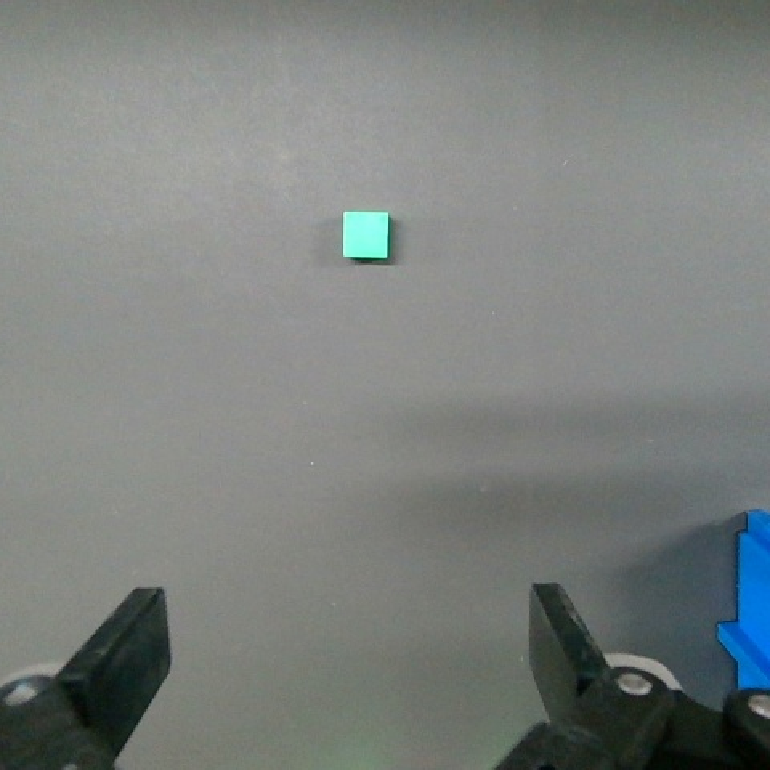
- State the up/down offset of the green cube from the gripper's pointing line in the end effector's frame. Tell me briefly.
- Approximately 6.4 in up.
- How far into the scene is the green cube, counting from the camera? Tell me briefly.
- Maybe 19.7 in.
